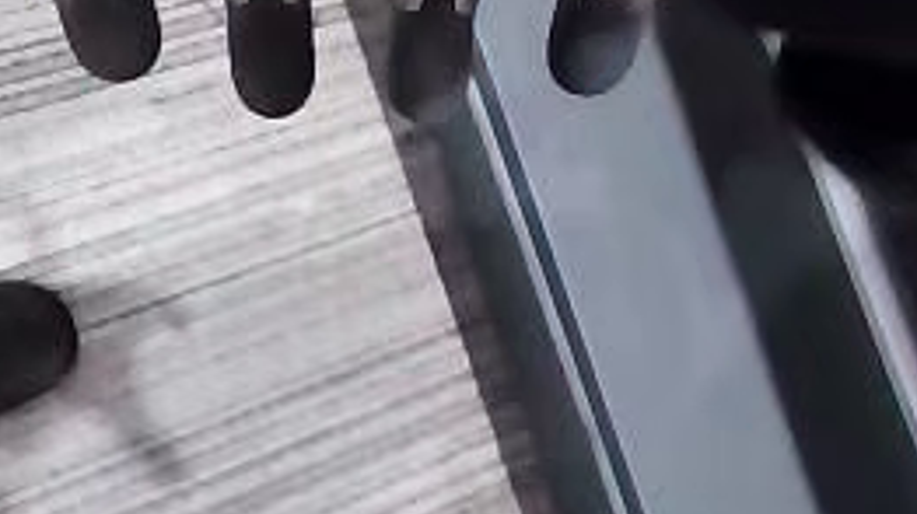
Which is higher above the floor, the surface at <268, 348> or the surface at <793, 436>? the surface at <793, 436>
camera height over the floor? 59.0 centimeters
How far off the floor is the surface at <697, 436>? 14.4 centimeters
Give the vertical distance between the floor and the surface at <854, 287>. 14.1 centimeters
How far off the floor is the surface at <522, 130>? 14.2 centimeters
